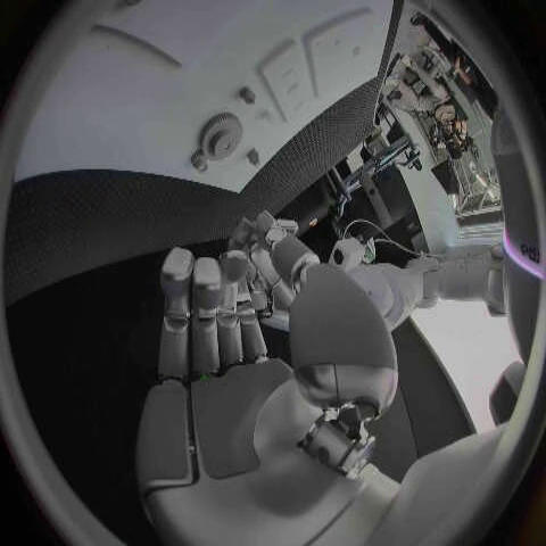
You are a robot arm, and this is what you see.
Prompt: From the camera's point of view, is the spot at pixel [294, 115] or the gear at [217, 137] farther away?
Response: the spot at pixel [294, 115]

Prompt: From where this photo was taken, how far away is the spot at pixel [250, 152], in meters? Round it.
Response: 0.24 m

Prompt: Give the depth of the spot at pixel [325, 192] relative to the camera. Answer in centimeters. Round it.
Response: 128 cm

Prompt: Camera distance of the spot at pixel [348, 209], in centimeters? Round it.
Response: 107 cm

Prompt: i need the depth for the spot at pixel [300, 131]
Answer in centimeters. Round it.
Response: 26 cm

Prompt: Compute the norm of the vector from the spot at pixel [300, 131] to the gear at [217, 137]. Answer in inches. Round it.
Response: 8 in

